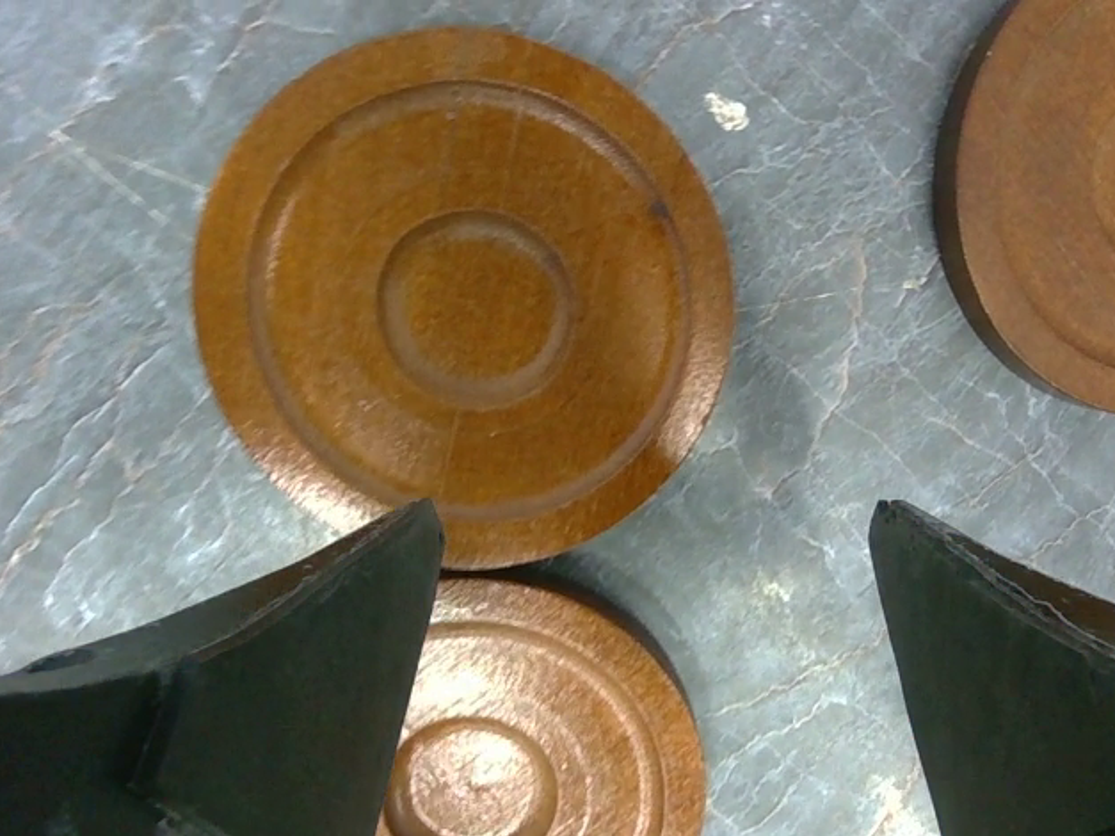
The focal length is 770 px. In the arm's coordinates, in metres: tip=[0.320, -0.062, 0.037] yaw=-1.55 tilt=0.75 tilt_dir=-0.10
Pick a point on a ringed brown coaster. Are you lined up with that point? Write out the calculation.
Ringed brown coaster: at (463, 276)
Spot straight below the gripper: (645, 495)
Gap right in the picture ≈ -0.038 m
Gap up in the picture ≈ 0.047 m
Picture right, in the arm's axes = (cos(yaw), sin(yaw)) = (cos(-1.55), sin(-1.55)) = (0.021, -1.000)
Picture up, in the arm's axes = (-sin(yaw), cos(yaw)) = (1.000, 0.021)
Move = gap right × picture right + gap up × picture up = -0.038 × (0.021, -1.000) + 0.047 × (1.000, 0.021) = (0.046, 0.039) m
New position = tip + move = (0.320, -0.062) + (0.046, 0.039) = (0.366, -0.023) m
Length of the move = √(0.046² + 0.039²) = 0.060 m
Lined up (within 0.02 m)? 0.060 ≥ 0.02, so no
